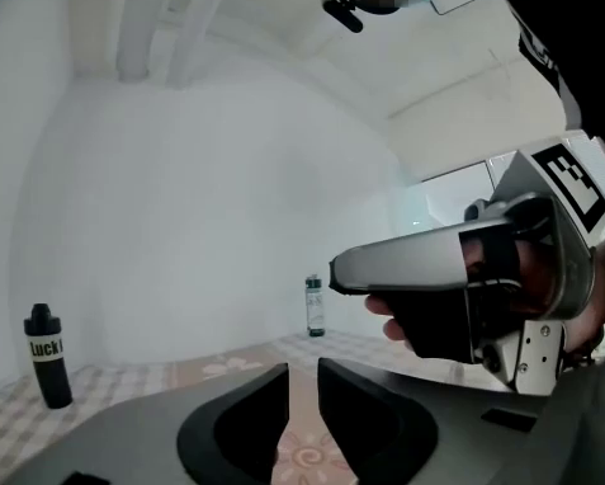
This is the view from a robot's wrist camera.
Query: Guess how far the spot at pixel x=279, y=246 is from the lens. (Unit: meters)
Result: about 0.85 metres
Query: I'm trying to figure out if the spot at pixel x=367, y=155 or the spot at pixel x=279, y=316 is closer to the camera. Which?
Result: the spot at pixel x=279, y=316
Query: Which is further off, the spot at pixel x=372, y=107 or the spot at pixel x=384, y=232?
Result: the spot at pixel x=372, y=107
Query: If I'm looking through this camera, how far away is the spot at pixel x=345, y=146? (Unit: meters)
Result: about 1.48 metres
Query: Does the spot at pixel x=220, y=329 lie beyond 0.9 metres of the camera? (Y/N)
Result: N
Query: The spot at pixel x=384, y=232 is how far from the spot at pixel x=279, y=246? (Unit: meters)
Result: about 1.07 metres
Query: Find the real distance, not the image one, between the spot at pixel x=220, y=329 and the spot at pixel x=372, y=107. (Unit: meters)
Result: about 3.10 metres
